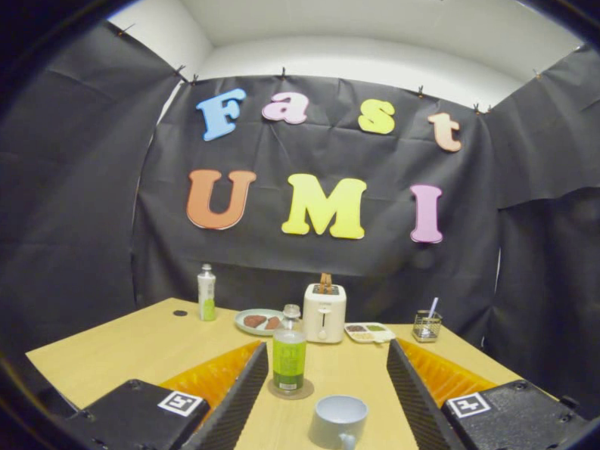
| the spot at 460,102 camera depth | 42.5 inches |
| the spot at 391,261 camera depth | 38.0 inches |
| the spot at 495,298 camera depth | 33.2 inches |
